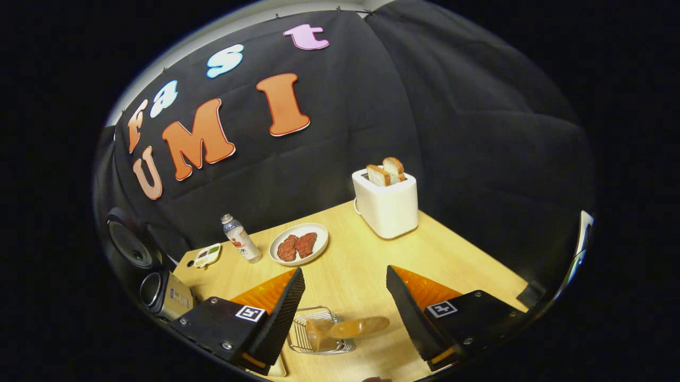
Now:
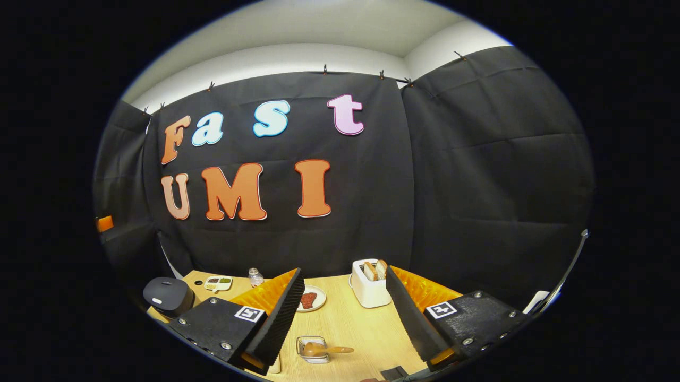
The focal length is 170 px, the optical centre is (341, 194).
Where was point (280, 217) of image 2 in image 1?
[252, 145]
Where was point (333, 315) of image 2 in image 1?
[343, 262]
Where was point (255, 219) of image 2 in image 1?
[224, 158]
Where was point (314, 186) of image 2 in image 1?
[284, 99]
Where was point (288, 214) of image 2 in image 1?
[260, 139]
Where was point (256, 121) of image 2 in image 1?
[209, 68]
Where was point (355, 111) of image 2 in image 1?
[315, 33]
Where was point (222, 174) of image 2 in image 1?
[180, 125]
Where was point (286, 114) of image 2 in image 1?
[240, 52]
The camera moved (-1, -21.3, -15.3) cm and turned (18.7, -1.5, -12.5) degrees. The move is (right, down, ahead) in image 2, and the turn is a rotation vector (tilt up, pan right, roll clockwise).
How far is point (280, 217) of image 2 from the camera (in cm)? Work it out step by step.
In image 1: (252, 145)
Lens distortion: too large to triangulate
Estimated depth ≈ 81.6 cm
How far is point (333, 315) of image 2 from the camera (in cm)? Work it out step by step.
In image 1: (343, 262)
Lens distortion: too large to triangulate
Estimated depth ≈ 49.2 cm
